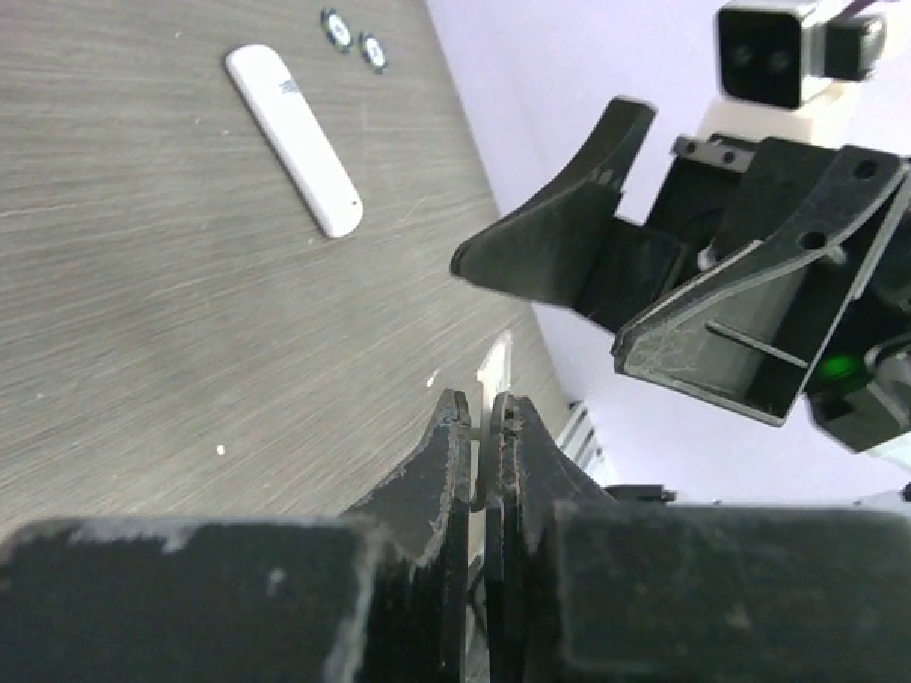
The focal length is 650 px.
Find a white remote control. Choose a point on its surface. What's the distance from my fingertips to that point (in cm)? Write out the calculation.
Where the fingertips would meet: at (488, 403), depth: about 14.9 cm
White remote control: at (255, 65), depth: about 44.3 cm
Forward = object depth - fingertip depth = 44.3 - 14.9 = 29.4 cm
Right of the fingertips: about -16.6 cm
Down from the fingertips: about -19.4 cm
Distance = sqrt(forward^2 + right^2 + down^2) = sqrt(29.4^2 + (-16.6)^2 + (-19.4)^2) = 38.9 cm
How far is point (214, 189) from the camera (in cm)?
40.2
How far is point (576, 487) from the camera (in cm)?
8.8
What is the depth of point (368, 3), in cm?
64.8
